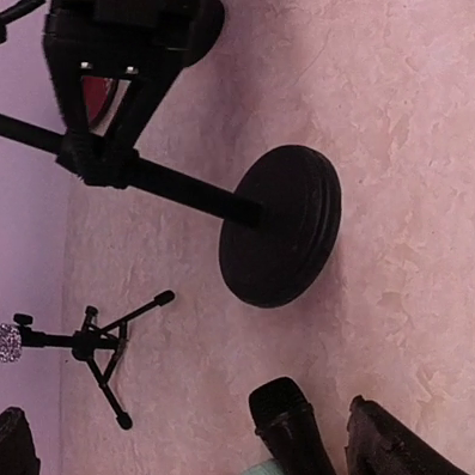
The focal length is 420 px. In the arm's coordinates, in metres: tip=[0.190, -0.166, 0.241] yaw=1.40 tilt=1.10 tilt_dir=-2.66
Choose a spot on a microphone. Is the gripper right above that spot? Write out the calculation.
Microphone: pixel (281, 410)
Spot straight below the gripper: (454, 361)
Offset right in the image ≈ -0.123 m
Offset up in the image ≈ -0.025 m
Image right, in the arm's axes = (cos(yaw), sin(yaw)) = (cos(1.40), sin(1.40)) = (0.170, 0.985)
Image up, in the arm's axes = (-sin(yaw), cos(yaw)) = (-0.985, 0.170)
Move = offset right · image right + offset up · image up = -0.123 · (0.170, 0.985) + (-0.025) · (-0.985, 0.170) = (0.004, -0.125) m
New position = tip + move = (0.190, -0.166) + (0.004, -0.125) = (0.194, -0.291) m
Distance to move = √(0.004² + (-0.125)²) = 0.125 m
Lined up (within 0.02 m)? 0.125 ≥ 0.02, so no
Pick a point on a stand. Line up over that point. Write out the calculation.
Stand: pixel (92, 339)
Spot straight below the gripper: (454, 361)
Offset right in the image ≈ -0.378 m
Offset up in the image ≈ 0.041 m
Image right, in the arm's axes = (cos(yaw), sin(yaw)) = (cos(1.40), sin(1.40)) = (0.170, 0.985)
Image up, in the arm's axes = (-sin(yaw), cos(yaw)) = (-0.985, 0.170)
Move = offset right · image right + offset up · image up = -0.378 · (0.170, 0.985) + 0.041 · (-0.985, 0.170) = (-0.105, -0.365) m
New position = tip + move = (0.190, -0.166) + (-0.105, -0.365) = (0.085, -0.531) m
Distance to move = √((-0.105)² + (-0.365)²) = 0.380 m
Lined up to begin with (within 0.02 m)? 0.380 ≥ 0.02, so no
